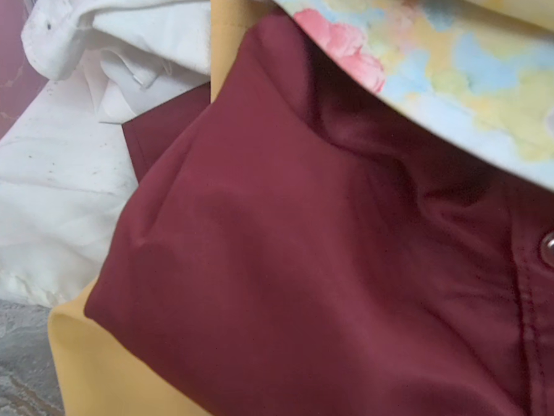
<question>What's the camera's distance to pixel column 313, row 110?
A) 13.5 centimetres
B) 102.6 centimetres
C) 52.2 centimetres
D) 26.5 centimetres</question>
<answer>A</answer>
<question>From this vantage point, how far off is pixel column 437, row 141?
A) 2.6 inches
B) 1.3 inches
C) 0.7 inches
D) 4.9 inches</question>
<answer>D</answer>
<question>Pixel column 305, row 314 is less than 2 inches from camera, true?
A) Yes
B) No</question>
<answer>B</answer>
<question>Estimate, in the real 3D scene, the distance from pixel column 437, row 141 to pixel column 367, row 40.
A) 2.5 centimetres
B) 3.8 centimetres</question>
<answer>B</answer>
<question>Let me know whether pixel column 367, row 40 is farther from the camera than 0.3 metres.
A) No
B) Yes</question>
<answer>A</answer>
